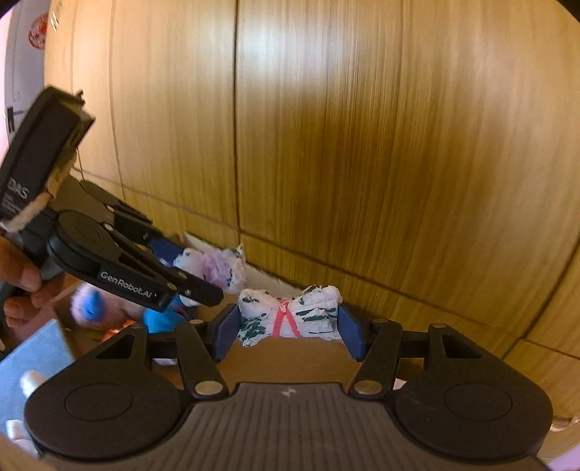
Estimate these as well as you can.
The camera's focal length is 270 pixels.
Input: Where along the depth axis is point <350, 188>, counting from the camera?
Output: around 220 mm
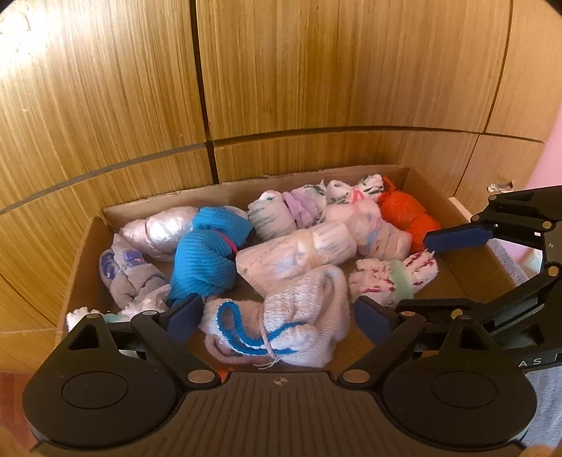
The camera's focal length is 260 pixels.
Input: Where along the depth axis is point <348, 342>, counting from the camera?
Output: around 159 mm
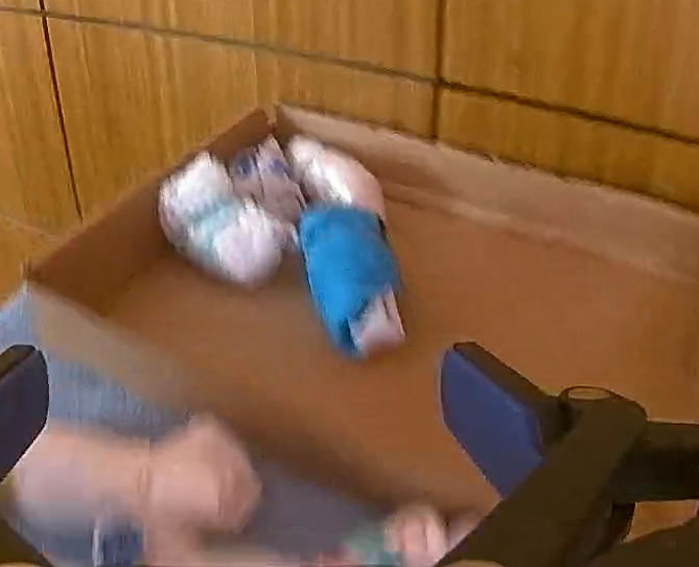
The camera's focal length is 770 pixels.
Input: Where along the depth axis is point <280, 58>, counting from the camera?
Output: around 486 mm
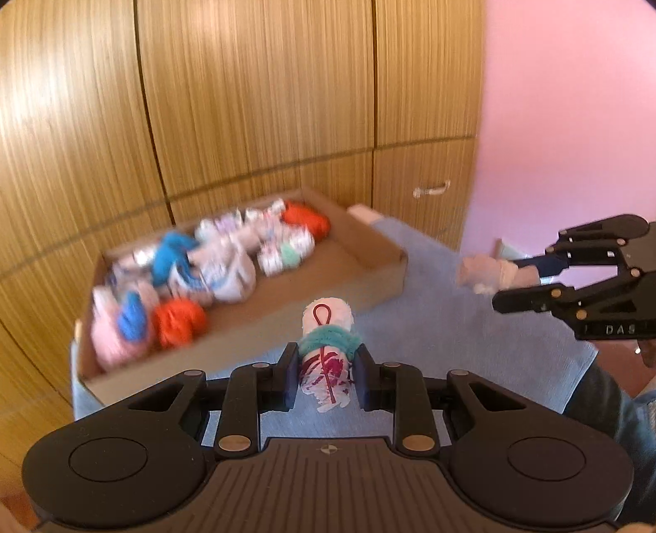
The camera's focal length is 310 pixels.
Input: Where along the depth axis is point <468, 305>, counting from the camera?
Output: around 287 mm
